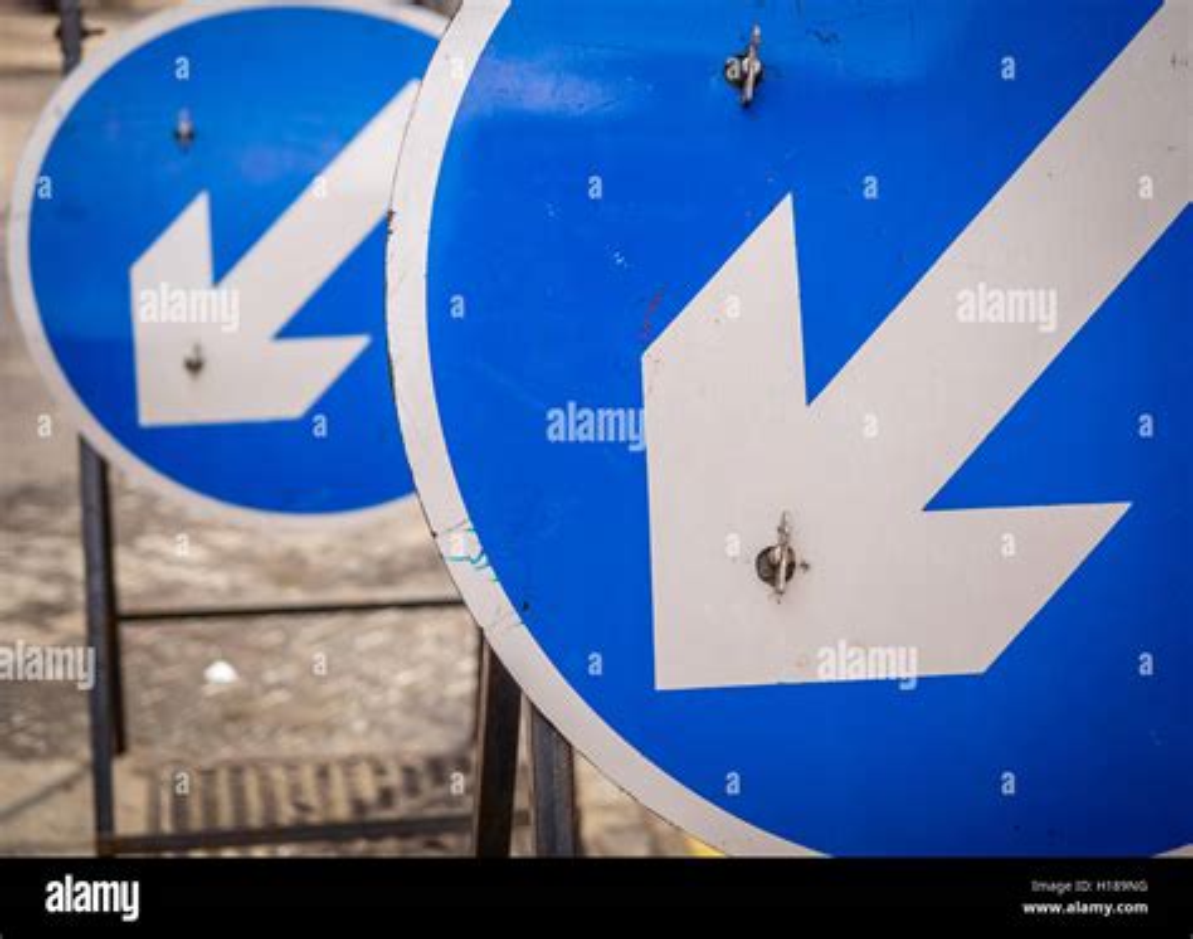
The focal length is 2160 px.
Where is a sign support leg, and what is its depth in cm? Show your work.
Location: (99, 633)
Edge pixels: (84, 441), (104, 849)
Apparent size = sqrt((104 - 84)^2 + (849 - 441)^2) = 408 px
True size ≈ 48.1 cm
Depth = focal length * true size / apparent size = 2160 * 48.1 / 408 = 254.6 cm
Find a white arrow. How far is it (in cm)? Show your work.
Location: (257, 295)
Edge pixels: (144, 424), (416, 84)
Apparent size = sqrt((416 - 144)^2 + (424 - 84)^2) = 435 px
True size ≈ 46.8 cm
Depth = focal length * true size / apparent size = 2160 * 46.8 / 435 = 232.4 cm
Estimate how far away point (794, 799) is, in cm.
152.3
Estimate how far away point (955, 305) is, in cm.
150.2
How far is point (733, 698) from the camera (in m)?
1.51
